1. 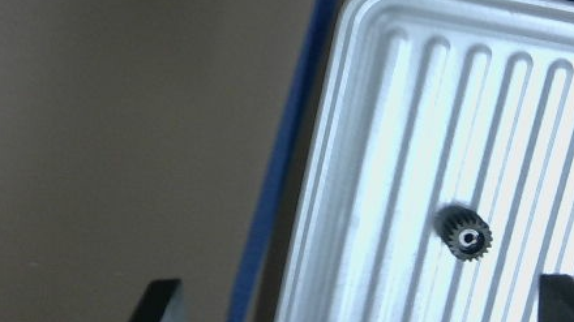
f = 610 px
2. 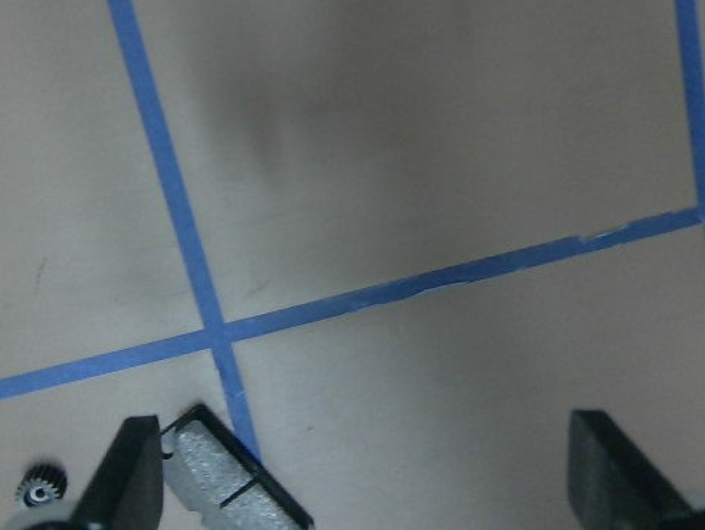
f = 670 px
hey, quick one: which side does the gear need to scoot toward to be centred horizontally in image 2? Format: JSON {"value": "right"}
